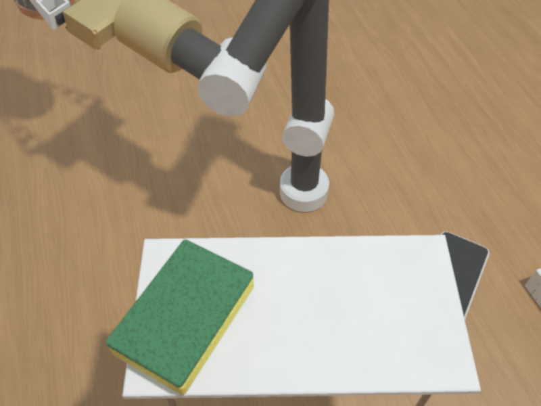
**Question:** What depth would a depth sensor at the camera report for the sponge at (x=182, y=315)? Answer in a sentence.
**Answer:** Seen from the camera, the sponge at (x=182, y=315) lies at a depth of 17.2 inches.

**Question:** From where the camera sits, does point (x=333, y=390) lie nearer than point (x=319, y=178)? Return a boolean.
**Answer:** true

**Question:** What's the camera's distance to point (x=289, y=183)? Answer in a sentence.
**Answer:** Point (x=289, y=183) has a depth from the camera of 34.7 inches.

